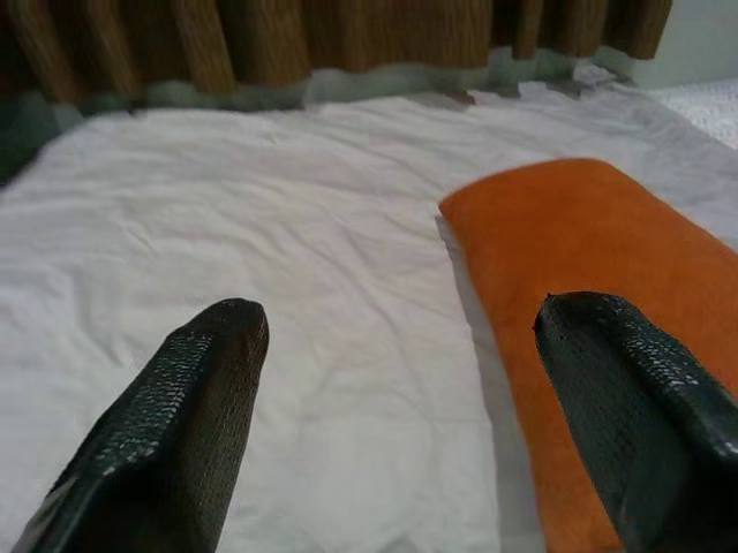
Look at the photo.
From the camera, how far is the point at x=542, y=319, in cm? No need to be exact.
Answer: Looks like 10 cm.
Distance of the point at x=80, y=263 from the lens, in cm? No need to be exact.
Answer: The camera is 60 cm from the point at x=80, y=263.
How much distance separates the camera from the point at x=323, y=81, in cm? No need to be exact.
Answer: Depth: 102 cm.
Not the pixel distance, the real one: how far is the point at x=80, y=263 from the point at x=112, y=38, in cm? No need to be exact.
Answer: approx 50 cm
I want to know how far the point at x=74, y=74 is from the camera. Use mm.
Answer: Depth: 902 mm.
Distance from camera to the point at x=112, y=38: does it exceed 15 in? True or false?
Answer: true
